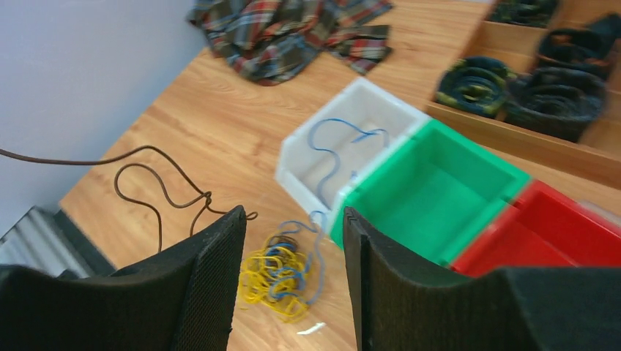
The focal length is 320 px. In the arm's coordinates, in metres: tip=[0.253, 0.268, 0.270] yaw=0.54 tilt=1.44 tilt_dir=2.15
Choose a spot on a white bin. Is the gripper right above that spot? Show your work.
White bin: pixel (363, 105)
Spot straight below the gripper: (366, 307)
Error right in the picture ≈ 0.028 m
Error up in the picture ≈ 0.268 m
Picture right, in the arm's axes = (cos(yaw), sin(yaw)) = (cos(0.54), sin(0.54)) = (0.858, 0.514)
Picture up, in the arm's axes = (-sin(yaw), cos(yaw)) = (-0.514, 0.858)
Move = error right · picture right + error up · picture up = 0.028 · (0.858, 0.514) + 0.268 · (-0.514, 0.858) = (-0.114, 0.244) m
Goal = tip + move = (0.253, 0.268) + (-0.114, 0.244) = (0.139, 0.512) m
Distance to move = √((-0.114)² + 0.244²) = 0.269 m
Lined up (within 0.02 m)? 0.269 ≥ 0.02, so no
